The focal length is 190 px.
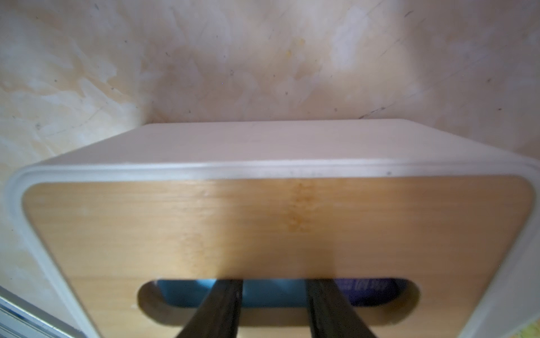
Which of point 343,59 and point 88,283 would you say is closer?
point 88,283

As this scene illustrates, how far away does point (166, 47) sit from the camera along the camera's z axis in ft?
0.322

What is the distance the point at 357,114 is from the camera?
110 millimetres

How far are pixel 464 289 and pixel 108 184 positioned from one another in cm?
13.8

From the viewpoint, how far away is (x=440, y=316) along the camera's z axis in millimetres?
84

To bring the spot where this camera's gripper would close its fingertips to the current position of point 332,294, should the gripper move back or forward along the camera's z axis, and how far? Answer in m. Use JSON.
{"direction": "back", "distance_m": 0.025}

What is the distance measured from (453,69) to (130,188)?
15.7cm

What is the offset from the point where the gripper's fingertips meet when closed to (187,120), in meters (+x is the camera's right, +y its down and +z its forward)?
(-0.051, -0.076, 0.017)

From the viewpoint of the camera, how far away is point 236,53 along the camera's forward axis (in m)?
0.099

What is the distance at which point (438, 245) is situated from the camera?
0.225ft

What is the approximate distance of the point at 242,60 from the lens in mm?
100

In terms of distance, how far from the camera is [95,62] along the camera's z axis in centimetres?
10.1

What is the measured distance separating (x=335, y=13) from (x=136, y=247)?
5.06 inches

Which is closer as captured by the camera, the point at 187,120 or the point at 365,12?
the point at 365,12

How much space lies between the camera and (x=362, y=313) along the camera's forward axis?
8.7 centimetres

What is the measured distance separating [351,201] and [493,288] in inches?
2.96

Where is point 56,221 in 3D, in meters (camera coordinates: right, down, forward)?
(-0.074, 0.018, 0.065)

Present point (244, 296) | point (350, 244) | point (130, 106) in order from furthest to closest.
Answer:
point (130, 106)
point (244, 296)
point (350, 244)

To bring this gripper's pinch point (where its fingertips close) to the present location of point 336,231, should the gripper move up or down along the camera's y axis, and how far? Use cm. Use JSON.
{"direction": "up", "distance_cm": 2.9}

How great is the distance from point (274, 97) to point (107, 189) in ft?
0.274

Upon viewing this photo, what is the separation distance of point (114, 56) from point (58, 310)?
0.233 m

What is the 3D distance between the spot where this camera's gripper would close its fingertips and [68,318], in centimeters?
23.6

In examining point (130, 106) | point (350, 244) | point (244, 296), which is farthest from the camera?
point (130, 106)

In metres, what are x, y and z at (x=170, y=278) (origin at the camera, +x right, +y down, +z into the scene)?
(-0.040, 0.042, 0.075)

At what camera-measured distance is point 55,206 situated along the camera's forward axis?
6.3 centimetres

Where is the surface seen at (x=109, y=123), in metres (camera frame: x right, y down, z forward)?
(-0.097, -0.024, 0.113)

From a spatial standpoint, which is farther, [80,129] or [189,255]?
[80,129]
